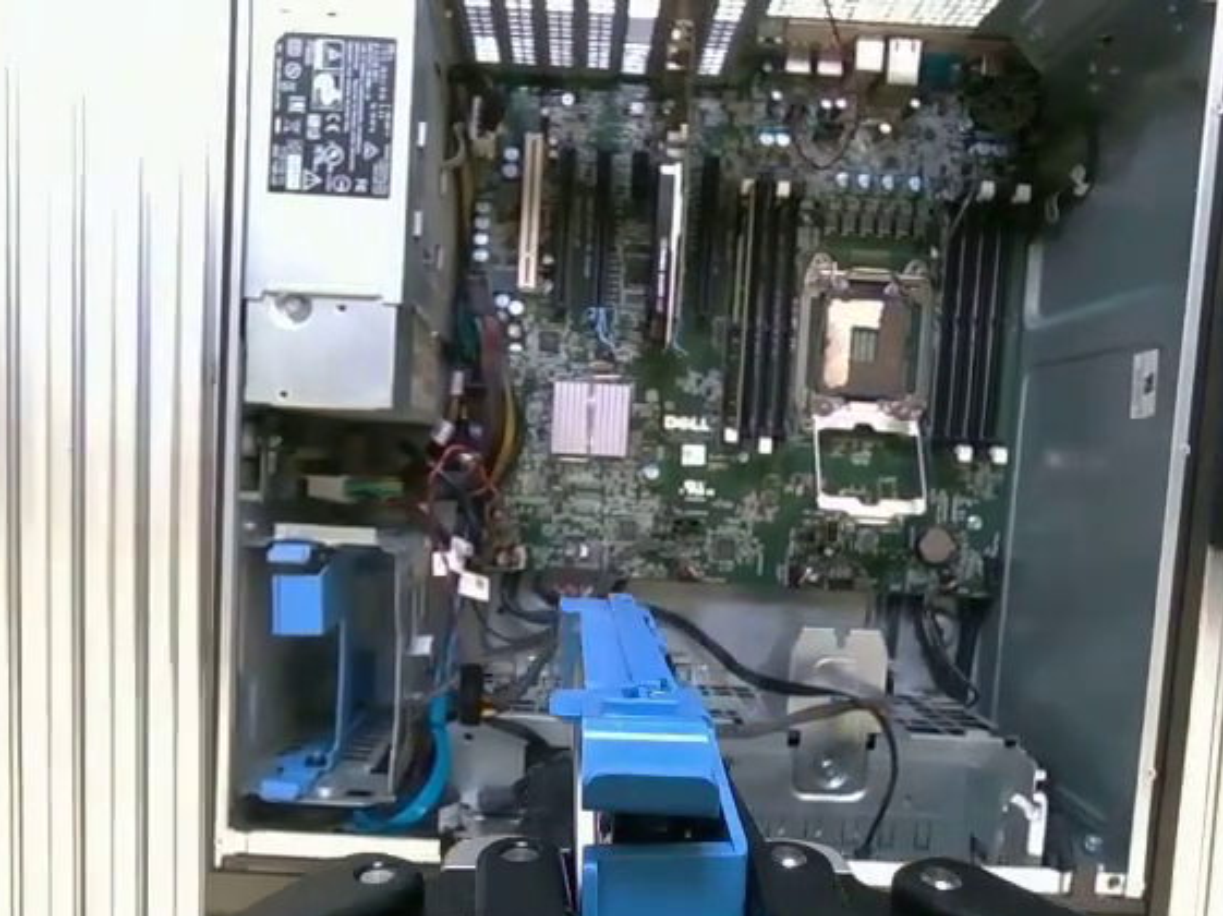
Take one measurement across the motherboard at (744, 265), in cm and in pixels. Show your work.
Real size ≈ 28.4 cm
Edge pixels: (727, 581), (754, 84)
Apparent size = √((754 − 727)² + (581 − 84)²) = 498 px
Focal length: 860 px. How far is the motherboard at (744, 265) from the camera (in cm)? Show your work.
Depth = focal length × real size ÷ apparent size = 860 × 28.4 ÷ 498 = 49.0 cm
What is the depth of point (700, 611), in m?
0.515
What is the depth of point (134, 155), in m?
0.511
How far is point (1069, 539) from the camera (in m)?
0.435
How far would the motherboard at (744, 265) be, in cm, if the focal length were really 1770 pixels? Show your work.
Depth = focal length × real size ÷ apparent size = 1770 × 28.4 ÷ 498 = 100.9 cm
